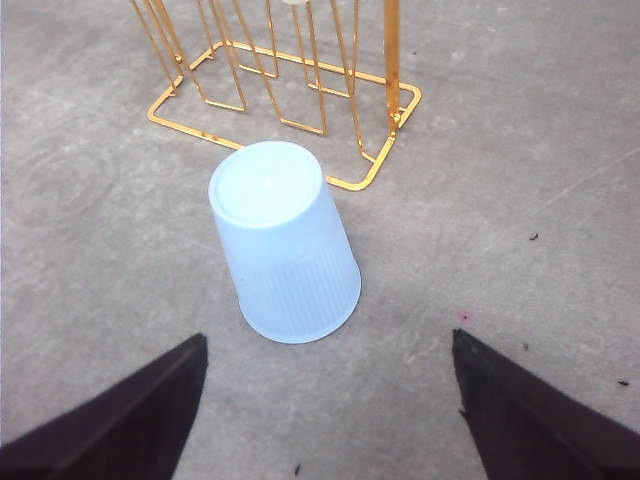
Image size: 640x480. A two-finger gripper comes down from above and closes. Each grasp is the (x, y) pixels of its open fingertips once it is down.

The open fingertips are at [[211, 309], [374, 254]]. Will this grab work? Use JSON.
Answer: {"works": false, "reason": "slips"}

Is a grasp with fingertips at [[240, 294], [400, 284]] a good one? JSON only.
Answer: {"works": false, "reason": "misses"}

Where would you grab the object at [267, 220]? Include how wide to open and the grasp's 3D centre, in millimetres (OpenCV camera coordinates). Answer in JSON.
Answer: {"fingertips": [[205, 257], [354, 205]], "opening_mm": 83, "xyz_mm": [-25, -4, 238]}

